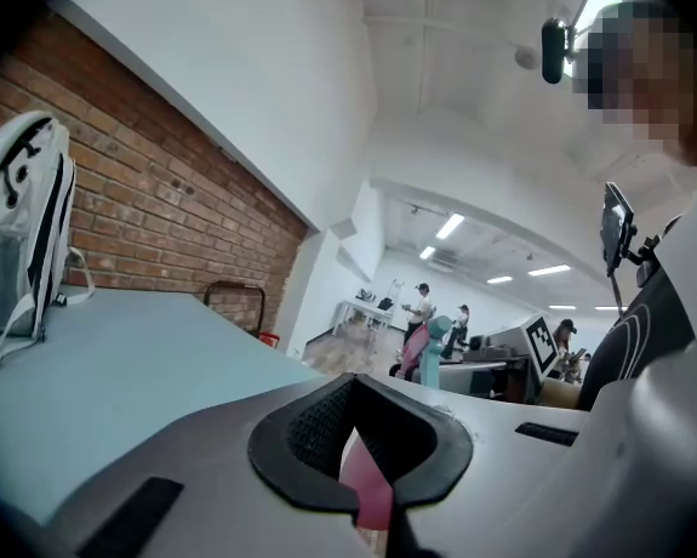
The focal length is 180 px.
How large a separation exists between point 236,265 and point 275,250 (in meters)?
0.372

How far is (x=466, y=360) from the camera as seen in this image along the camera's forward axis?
201mm

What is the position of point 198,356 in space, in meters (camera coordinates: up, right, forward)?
(-0.204, -0.403, 0.387)

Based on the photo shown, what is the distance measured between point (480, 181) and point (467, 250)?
3.528m

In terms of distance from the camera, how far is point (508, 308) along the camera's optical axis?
15.003 feet

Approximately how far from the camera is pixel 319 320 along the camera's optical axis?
9.513ft

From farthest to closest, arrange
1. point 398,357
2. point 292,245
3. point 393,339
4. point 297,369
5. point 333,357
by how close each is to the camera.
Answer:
point 393,339
point 398,357
point 333,357
point 292,245
point 297,369

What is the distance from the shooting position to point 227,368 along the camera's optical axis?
0.404 m

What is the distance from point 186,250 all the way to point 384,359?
350.4 centimetres

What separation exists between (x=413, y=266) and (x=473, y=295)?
204.1 cm

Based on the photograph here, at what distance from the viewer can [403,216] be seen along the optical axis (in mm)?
4316

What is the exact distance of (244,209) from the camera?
3.043 feet

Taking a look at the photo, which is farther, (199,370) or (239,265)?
(239,265)

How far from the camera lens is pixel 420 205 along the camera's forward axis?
3458 millimetres

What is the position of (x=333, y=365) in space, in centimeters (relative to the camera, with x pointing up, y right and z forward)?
(-119.8, -20.1, 237.1)

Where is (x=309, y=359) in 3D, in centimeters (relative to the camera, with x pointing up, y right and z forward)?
(-107.2, -51.7, 227.9)

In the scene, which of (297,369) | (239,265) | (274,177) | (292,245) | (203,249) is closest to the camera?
(297,369)

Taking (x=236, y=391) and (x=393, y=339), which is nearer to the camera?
(x=236, y=391)

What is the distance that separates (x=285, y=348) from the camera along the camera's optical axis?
1581mm

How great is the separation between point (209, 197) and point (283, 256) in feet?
2.588

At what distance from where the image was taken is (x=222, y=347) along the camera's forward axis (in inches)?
19.00

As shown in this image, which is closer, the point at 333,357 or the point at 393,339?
the point at 333,357

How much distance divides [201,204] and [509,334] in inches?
42.23
